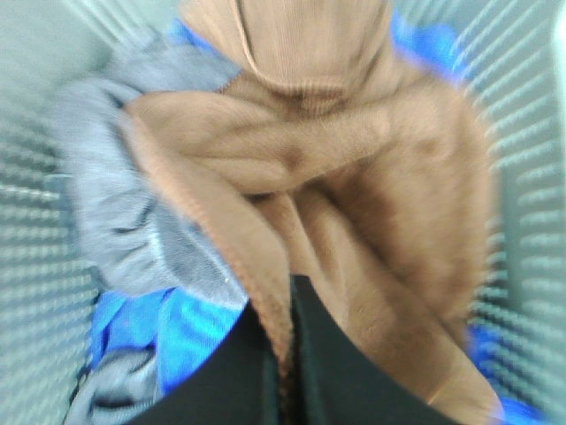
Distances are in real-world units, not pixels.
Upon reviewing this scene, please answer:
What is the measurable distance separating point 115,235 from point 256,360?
8.39 inches

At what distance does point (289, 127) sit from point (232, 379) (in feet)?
0.606

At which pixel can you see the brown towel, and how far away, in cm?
(354, 159), 24.7 cm

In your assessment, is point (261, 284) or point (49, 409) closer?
point (261, 284)

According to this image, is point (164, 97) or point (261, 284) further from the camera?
point (164, 97)

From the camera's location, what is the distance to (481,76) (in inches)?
10.01

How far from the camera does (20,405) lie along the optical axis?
220mm

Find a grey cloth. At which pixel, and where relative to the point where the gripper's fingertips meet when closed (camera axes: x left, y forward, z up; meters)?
(125,204), offset (0.091, 0.135, 0.025)

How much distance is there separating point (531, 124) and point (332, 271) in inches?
4.64

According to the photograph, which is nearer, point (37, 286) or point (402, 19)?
point (37, 286)

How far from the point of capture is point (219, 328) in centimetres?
27.2

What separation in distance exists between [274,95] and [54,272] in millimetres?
165

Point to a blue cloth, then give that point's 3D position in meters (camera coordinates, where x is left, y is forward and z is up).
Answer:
[190,328], at (0.056, 0.273, -0.084)

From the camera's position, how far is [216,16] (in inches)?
9.74

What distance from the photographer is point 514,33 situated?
217mm

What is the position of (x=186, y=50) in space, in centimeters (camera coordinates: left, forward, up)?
(6.5, 30.0, 9.8)

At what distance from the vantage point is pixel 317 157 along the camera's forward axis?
240 millimetres

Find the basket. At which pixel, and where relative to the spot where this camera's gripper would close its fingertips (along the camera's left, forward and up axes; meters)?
[522,133], offset (-0.118, 0.095, 0.061)

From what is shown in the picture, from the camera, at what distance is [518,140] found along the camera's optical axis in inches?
8.64

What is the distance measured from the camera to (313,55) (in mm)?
243

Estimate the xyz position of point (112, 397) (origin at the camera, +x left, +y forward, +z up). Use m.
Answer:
(0.103, 0.270, -0.125)
